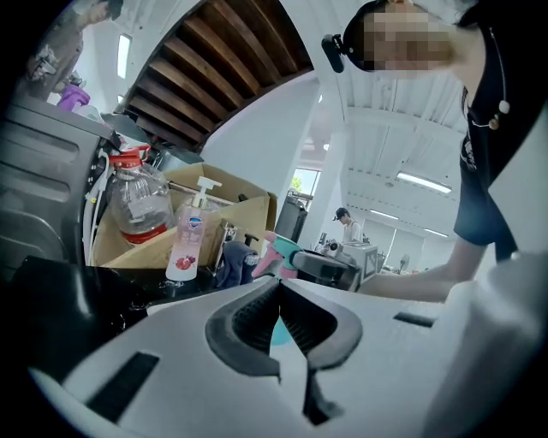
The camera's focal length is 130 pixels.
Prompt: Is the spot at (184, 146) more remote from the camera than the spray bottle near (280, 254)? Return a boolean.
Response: true

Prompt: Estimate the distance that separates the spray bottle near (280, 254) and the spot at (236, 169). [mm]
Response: about 1329 millimeters

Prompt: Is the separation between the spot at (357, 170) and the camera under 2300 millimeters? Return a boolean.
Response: false

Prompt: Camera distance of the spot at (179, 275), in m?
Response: about 0.247 meters

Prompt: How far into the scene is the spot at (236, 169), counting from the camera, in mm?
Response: about 1315 millimeters

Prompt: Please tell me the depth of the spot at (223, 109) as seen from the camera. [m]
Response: about 1.355 meters

